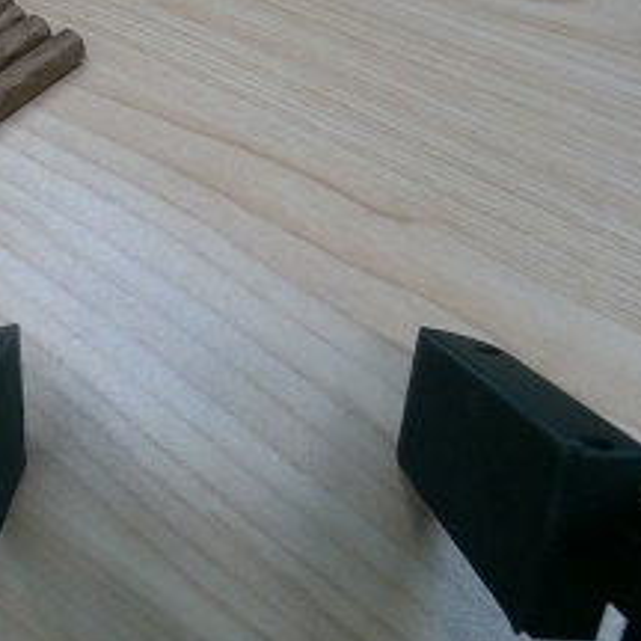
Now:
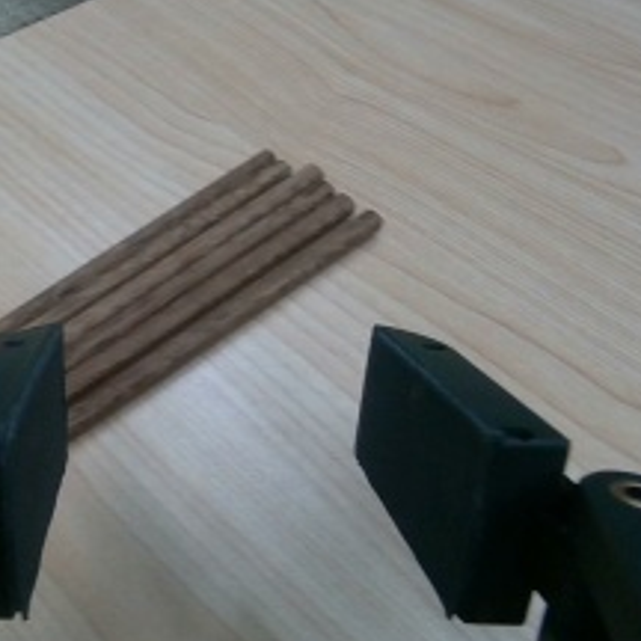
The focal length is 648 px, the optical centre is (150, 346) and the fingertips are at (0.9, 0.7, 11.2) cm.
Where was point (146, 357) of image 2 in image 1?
out of view
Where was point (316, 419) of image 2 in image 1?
out of view
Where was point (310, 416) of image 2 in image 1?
out of view
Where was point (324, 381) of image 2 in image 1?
[2, 254]
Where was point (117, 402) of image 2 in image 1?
out of view
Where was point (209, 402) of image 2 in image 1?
out of view
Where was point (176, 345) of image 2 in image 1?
out of view
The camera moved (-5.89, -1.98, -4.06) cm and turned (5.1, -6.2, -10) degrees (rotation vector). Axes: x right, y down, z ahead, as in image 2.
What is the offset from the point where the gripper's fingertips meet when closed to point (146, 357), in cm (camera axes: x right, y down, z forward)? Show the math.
Match in image 1: out of view, so can't triangulate
Estimated depth ≈ 17.1 cm
Right of the camera = (x − centre x) × depth / focal length = (146 − 150) × 17.1 / 648 = -0.1 cm
Down from the camera = (y − centre y) × depth / focal length = (357 − 346) × 17.1 / 648 = 0.3 cm
From the fingertips = (right, down, depth) − fingertips = (-0.1, 0.3, 17.1) − (0.9, 0.7, 11.2) = (-1.0, -0.4, 5.9) cm
Between the fingers? no
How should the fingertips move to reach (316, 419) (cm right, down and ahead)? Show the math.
Match in image 1: out of view, so can't triangulate
Estimated depth ≈ 16.3 cm
Right of the camera = (x − centre x) × depth / focal length = (316 − 150) × 16.3 / 648 = 4.2 cm
Down from the camera = (y − centre y) × depth / focal length = (419 − 346) × 16.3 / 648 = 1.8 cm
From the fingertips = (right, down, depth) − fingertips = (4.2, 1.8, 16.3) − (0.9, 0.7, 11.2) = (3.3, 1.1, 5.1) cm
Between the fingers? no
